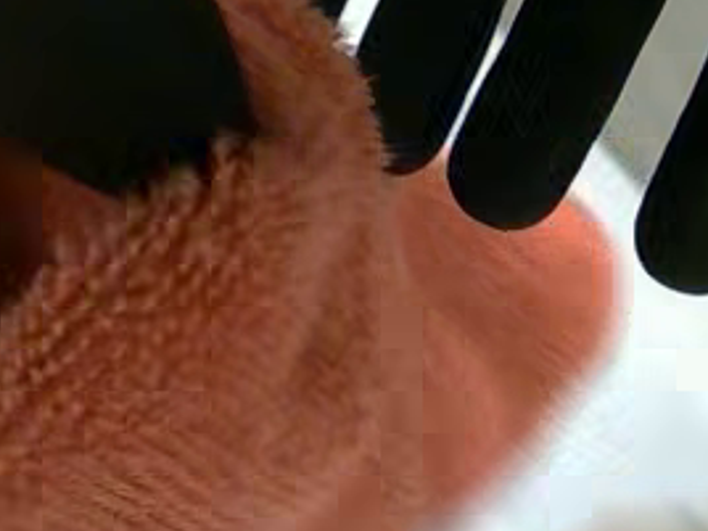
**Question:** Relative to the camera, is the surface at (653, 513) farther off than the surface at (680, 397)?
**Answer:** no

**Question:** How far off is the surface at (651, 471) from whoever took this picture?
**Answer:** approximately 39.1 cm

**Question:** For the surface at (645, 392) and the surface at (585, 88), which is farther from the camera?
**Answer:** the surface at (645, 392)

**Question:** From the camera, how far is the surface at (450, 9)?
**Answer:** approximately 13.8 cm

**Question:** Give me the depth of the surface at (561, 48).
**Answer:** approximately 13.2 cm

**Question:** How far do you reckon the surface at (651, 471) is from the surface at (450, 9)?
**Answer:** approximately 29.4 cm

**Question:** Measure the straight-line distance from the surface at (585, 88) to the surface at (680, 397).
**Answer:** approximately 35.5 cm

